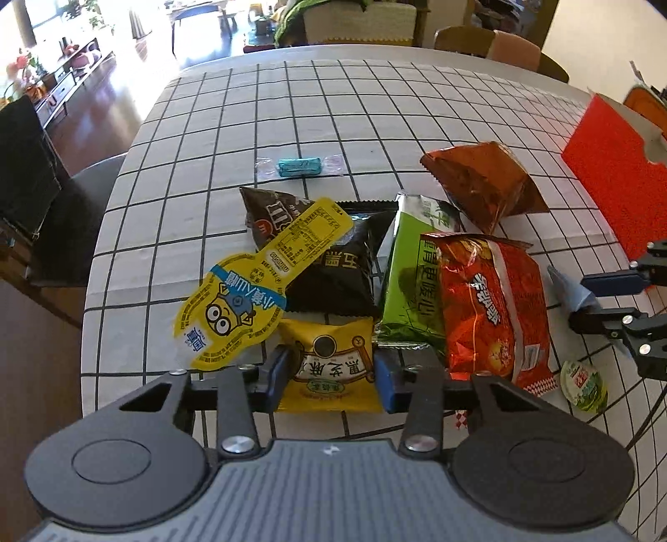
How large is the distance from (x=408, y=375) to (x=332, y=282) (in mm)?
77

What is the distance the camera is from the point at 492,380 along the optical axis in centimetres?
8.5

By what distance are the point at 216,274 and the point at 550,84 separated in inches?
29.65

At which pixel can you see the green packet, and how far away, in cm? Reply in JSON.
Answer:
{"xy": [410, 271], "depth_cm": 17.8}

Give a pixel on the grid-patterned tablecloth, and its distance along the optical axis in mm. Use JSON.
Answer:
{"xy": [187, 175], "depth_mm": 238}

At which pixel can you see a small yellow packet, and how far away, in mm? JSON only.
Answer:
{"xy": [329, 375], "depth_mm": 139}

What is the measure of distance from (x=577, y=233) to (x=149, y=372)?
1.225 feet

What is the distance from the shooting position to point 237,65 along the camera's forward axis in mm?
357

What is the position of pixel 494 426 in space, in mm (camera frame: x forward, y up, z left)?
(61, -35, -39)

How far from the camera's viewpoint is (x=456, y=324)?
5.78 inches

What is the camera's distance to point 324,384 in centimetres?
13.9

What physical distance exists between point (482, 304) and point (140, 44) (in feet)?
14.834

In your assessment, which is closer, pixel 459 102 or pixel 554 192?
pixel 554 192

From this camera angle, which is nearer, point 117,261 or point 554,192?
point 117,261

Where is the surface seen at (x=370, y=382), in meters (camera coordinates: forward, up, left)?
(0.139, -0.048, -0.019)

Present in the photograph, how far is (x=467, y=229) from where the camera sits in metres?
0.206

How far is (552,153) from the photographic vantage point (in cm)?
29.8

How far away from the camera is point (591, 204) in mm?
260

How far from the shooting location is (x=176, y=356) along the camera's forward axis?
0.541ft

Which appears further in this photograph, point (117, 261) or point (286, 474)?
point (117, 261)
